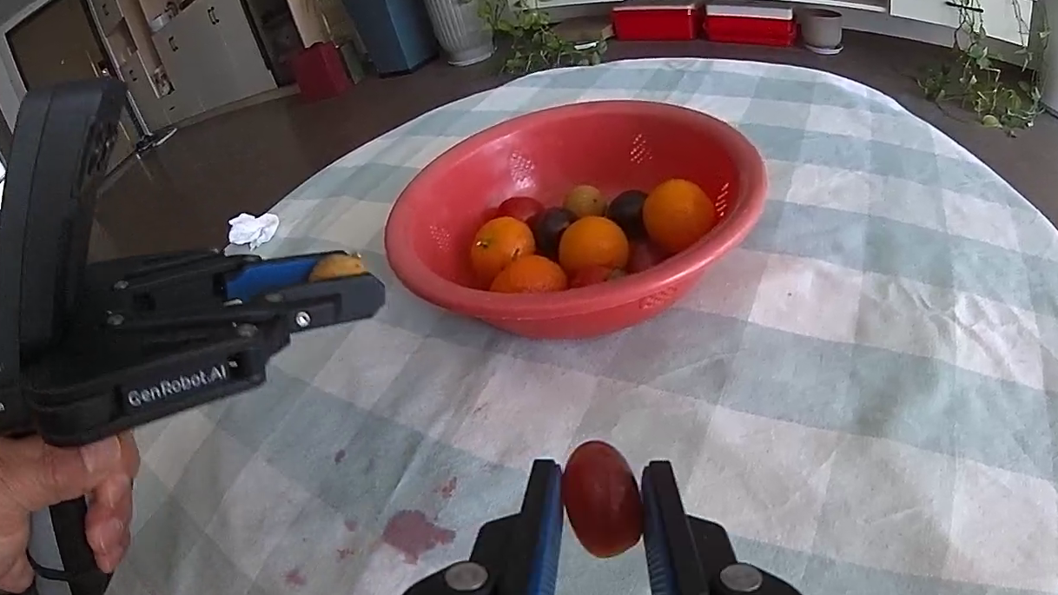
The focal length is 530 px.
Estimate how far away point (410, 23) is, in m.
2.10
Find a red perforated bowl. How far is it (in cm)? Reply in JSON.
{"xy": [613, 145], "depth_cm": 32.6}
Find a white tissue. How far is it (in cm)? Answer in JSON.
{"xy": [251, 231], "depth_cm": 38.2}
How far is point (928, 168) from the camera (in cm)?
31.8
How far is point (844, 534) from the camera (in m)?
0.17
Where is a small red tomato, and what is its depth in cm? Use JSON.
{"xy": [604, 513], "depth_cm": 11.2}
